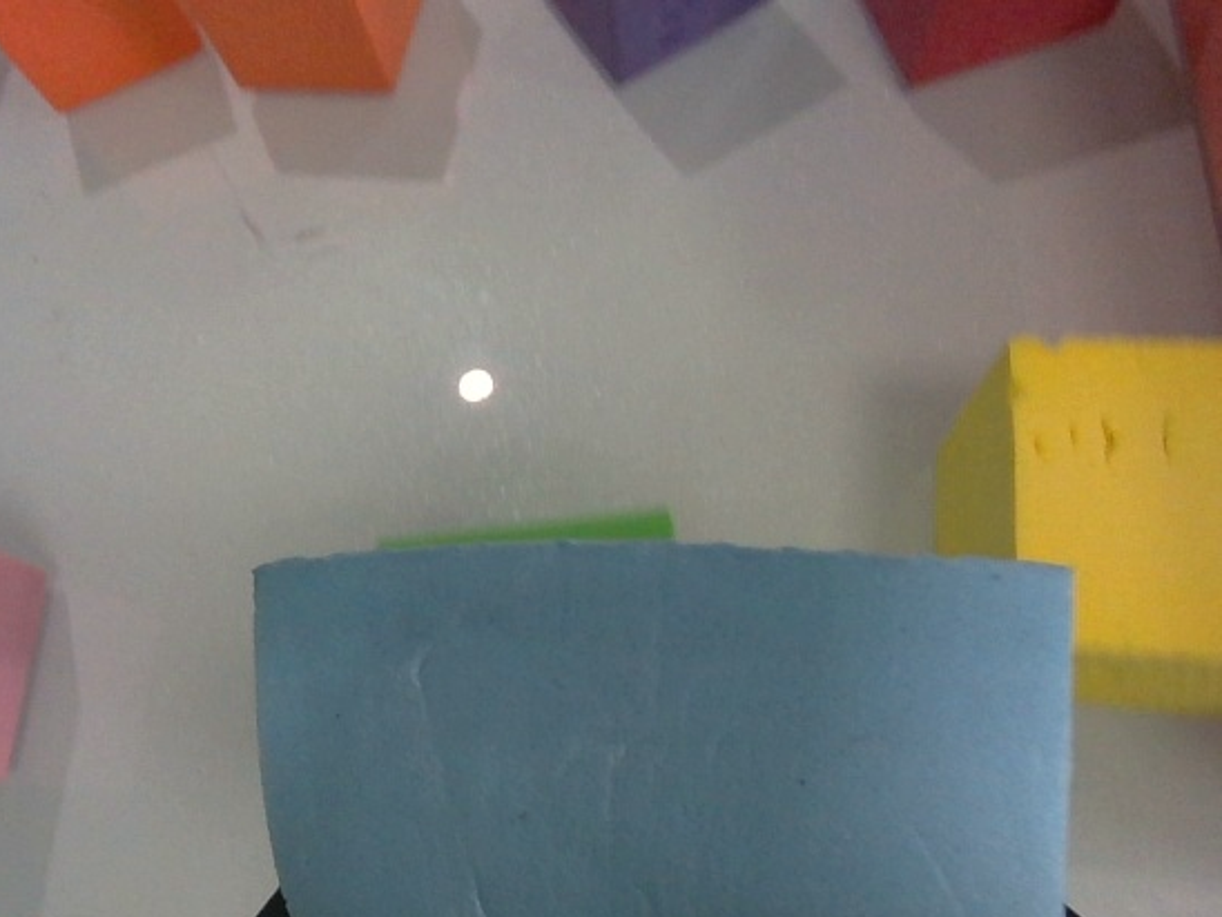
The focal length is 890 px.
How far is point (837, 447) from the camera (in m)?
0.24
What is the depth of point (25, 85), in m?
0.34
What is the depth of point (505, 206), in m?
0.28
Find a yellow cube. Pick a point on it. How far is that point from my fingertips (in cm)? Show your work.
Where the fingertips would meet: pixel (581, 745), depth ≈ 10.0 cm
Yellow cube: pixel (1080, 458), depth ≈ 16.3 cm
Ahead = object depth - fingertip depth = 16.3 - 10.0 = 6.3 cm
Right of the fingertips ≈ 9.8 cm
Down from the fingertips ≈ -3.9 cm
Straight-line distance = √(ahead² + right² + down²) = √(6.3² + 9.8² + (-3.9)²) = 12.3 cm
